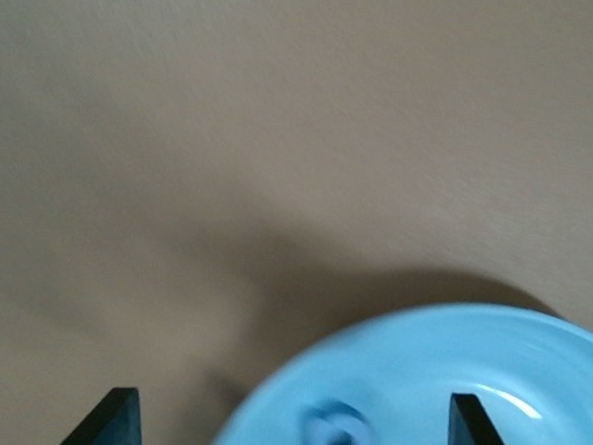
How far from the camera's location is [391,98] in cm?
19.0

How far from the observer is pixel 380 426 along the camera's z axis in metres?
0.207

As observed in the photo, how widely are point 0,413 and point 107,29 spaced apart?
14.9 cm

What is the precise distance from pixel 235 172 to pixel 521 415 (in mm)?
150

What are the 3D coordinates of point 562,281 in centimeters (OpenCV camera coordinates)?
(10.6, 2.4, 20.4)

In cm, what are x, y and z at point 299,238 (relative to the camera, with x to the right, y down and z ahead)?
(0.1, 0.6, 19.8)

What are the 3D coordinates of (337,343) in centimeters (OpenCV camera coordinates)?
(1.4, 4.1, 17.8)

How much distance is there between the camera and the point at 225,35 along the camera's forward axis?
0.606 ft

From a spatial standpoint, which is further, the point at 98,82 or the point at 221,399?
the point at 221,399

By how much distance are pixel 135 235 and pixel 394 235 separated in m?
0.096

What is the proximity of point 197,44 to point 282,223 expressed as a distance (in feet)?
0.230

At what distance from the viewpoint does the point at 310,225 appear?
7.77 inches

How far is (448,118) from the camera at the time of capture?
0.191 m

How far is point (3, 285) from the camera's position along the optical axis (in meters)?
0.198

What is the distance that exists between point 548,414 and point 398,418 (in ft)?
0.202

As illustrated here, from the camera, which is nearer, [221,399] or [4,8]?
[4,8]

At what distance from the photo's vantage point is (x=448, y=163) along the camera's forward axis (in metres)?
0.194

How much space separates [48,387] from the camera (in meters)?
0.206

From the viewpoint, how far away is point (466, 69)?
0.189 meters

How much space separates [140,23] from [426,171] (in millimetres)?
114
